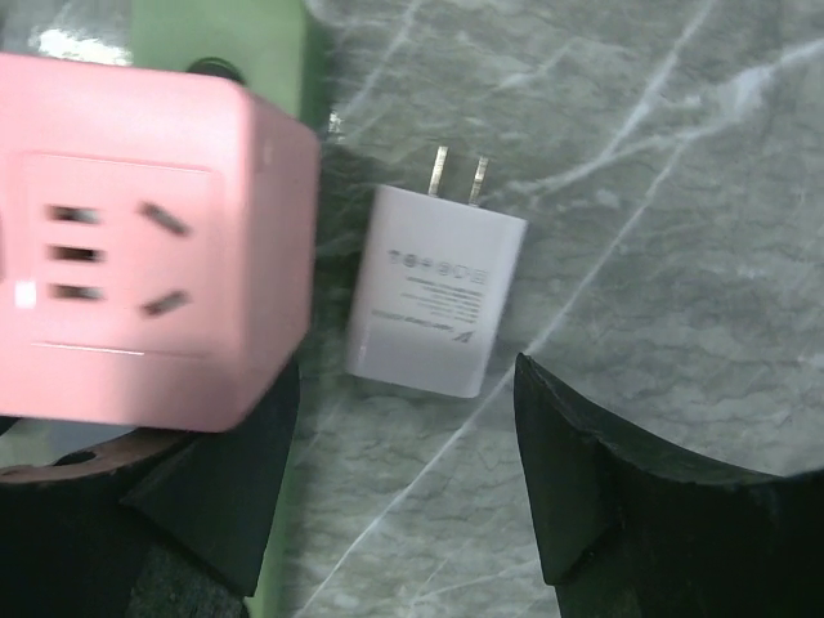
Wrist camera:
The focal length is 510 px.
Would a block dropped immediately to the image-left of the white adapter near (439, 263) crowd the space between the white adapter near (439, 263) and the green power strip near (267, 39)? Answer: yes
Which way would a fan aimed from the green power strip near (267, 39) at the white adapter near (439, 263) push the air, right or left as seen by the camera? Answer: right
